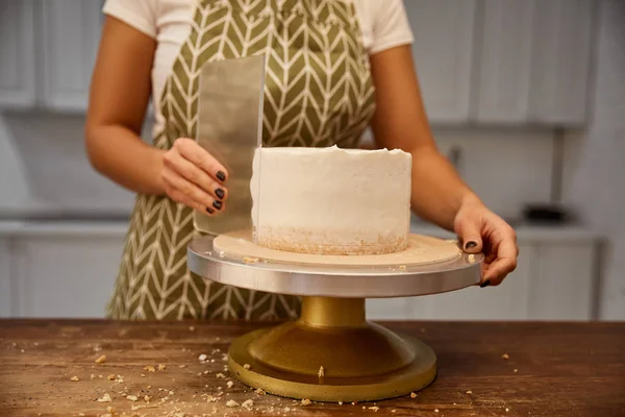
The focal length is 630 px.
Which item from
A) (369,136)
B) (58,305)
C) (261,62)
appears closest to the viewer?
(261,62)

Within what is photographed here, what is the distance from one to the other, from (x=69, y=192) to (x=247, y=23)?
7.09 ft

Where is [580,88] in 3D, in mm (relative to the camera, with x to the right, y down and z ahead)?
(1302, -584, 3039)

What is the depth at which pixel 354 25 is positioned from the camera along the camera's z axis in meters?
1.26

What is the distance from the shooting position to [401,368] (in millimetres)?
813

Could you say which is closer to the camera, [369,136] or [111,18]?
[111,18]

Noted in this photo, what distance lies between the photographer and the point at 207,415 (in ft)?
2.26

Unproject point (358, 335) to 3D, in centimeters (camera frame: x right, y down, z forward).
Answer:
(6, 17, 83)

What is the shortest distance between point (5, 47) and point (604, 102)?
2.75m

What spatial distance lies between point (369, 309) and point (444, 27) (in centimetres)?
134

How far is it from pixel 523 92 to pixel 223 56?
220 centimetres

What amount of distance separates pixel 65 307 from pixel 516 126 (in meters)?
2.29

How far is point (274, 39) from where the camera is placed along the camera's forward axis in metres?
1.18

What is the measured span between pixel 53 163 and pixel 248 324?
2.30m

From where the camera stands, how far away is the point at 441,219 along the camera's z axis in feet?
3.67

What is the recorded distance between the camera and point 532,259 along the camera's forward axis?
9.10ft

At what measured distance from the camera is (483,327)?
1112 mm

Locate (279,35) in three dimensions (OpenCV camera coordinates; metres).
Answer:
(-0.06, -0.33, 1.20)

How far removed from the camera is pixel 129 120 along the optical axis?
1.20 metres

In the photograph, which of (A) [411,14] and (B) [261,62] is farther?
(A) [411,14]

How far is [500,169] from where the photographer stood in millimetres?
3307

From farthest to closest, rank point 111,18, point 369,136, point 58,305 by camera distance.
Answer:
1. point 369,136
2. point 58,305
3. point 111,18
